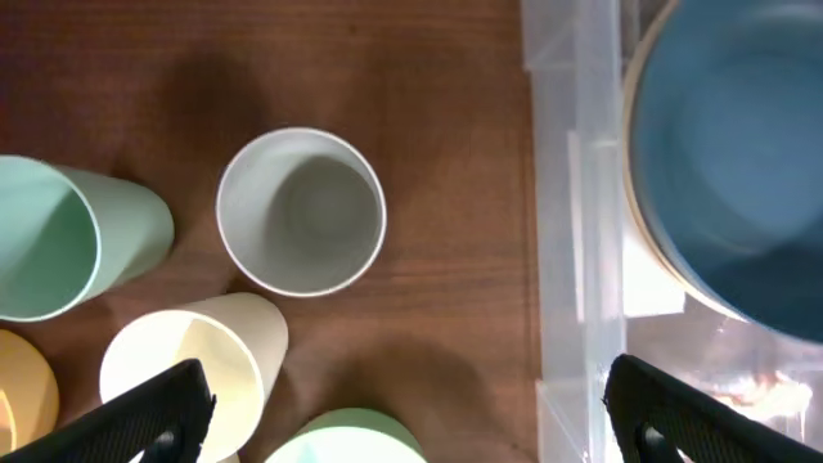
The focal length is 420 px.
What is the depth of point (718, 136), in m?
0.243
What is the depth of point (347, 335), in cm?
28.1
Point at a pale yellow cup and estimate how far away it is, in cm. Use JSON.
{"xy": [235, 385], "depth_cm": 26.4}
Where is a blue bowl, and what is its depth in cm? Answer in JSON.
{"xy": [733, 153], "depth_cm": 24.4}
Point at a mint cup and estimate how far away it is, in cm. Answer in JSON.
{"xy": [52, 238], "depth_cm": 24.4}
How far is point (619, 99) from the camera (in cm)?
12.8
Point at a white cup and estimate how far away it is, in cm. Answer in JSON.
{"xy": [300, 211], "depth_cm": 27.0}
